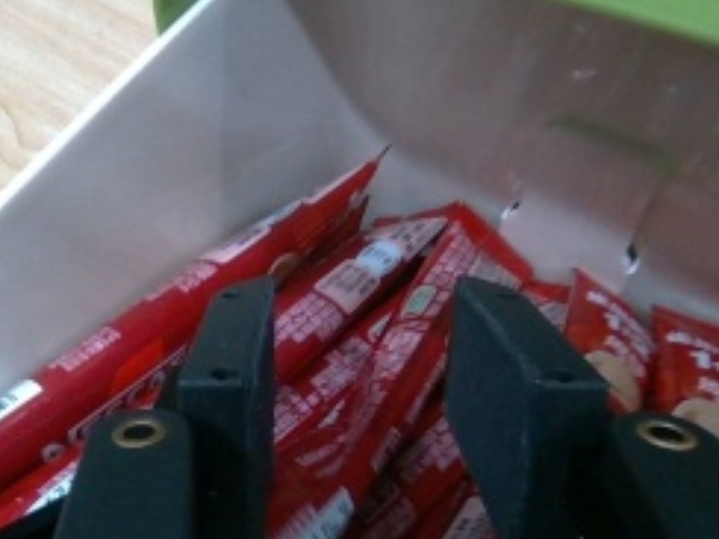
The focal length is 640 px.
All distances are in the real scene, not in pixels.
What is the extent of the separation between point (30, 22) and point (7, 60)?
0.029m

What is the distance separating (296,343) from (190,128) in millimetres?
48

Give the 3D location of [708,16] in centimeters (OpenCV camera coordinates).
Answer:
(4.3, -3.1, 8.6)

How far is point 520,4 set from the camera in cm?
12.3

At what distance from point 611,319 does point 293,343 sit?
0.229 ft

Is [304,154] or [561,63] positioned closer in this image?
[561,63]

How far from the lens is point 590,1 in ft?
0.291

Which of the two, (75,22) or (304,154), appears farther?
(75,22)

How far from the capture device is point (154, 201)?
12.0cm

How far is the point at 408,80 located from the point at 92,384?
9.5 cm

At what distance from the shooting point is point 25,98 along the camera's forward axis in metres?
0.282

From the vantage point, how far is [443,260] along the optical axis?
160mm

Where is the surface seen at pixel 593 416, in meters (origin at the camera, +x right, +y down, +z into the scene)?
(0.025, 0.016, 0.071)

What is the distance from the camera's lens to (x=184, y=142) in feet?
0.396

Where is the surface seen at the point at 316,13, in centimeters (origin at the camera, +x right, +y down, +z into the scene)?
(-0.9, -5.2, 13.3)

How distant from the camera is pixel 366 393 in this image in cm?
12.5

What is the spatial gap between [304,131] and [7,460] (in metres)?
0.097

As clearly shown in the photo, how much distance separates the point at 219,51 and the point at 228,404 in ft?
0.251

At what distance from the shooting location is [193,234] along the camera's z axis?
13.3 cm

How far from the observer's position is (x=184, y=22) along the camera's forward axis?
0.361 feet

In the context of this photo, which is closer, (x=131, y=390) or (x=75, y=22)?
(x=131, y=390)

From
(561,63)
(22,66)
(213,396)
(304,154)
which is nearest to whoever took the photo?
(213,396)

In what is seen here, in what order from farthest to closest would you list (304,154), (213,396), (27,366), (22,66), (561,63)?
(22,66)
(304,154)
(561,63)
(27,366)
(213,396)
